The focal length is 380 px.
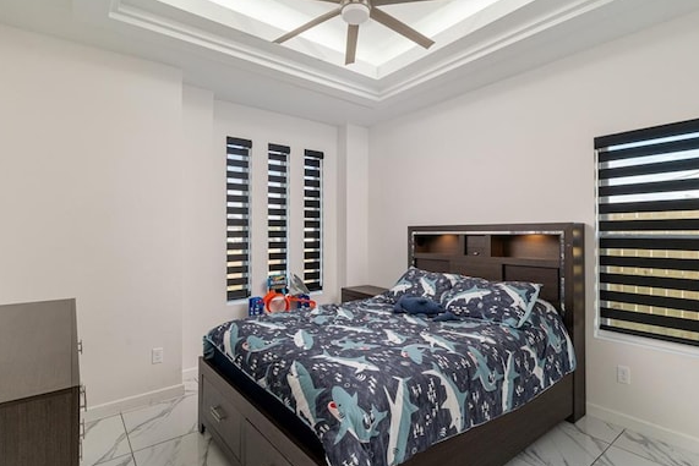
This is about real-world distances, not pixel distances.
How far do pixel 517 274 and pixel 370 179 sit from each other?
88.9 inches

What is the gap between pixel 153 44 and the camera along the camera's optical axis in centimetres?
277

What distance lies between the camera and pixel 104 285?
114 inches

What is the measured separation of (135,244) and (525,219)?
3.14 meters

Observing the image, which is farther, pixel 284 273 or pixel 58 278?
pixel 284 273

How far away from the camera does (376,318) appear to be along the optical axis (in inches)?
105

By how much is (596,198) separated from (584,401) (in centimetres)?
147

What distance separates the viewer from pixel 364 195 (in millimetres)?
4717

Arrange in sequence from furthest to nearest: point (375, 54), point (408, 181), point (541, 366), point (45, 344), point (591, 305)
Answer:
point (408, 181) → point (375, 54) → point (591, 305) → point (541, 366) → point (45, 344)

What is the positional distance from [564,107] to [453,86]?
982mm

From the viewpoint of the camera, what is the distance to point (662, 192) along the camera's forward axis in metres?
2.44

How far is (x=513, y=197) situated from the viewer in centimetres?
322

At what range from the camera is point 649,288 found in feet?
8.24

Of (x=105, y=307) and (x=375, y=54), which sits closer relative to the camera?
(x=105, y=307)

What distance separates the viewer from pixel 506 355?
211cm

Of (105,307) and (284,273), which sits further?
(284,273)

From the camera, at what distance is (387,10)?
285 centimetres

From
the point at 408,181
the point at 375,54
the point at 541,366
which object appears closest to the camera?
the point at 541,366

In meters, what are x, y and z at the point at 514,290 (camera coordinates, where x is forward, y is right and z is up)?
(2.58, 1.13, -0.39)

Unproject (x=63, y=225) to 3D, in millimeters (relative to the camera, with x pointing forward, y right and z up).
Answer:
(2733, -2015, 54)

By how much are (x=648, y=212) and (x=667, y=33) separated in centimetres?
116

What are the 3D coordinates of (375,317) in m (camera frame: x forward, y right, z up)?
(2.72, 0.19, -0.60)

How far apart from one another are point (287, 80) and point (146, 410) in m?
2.88
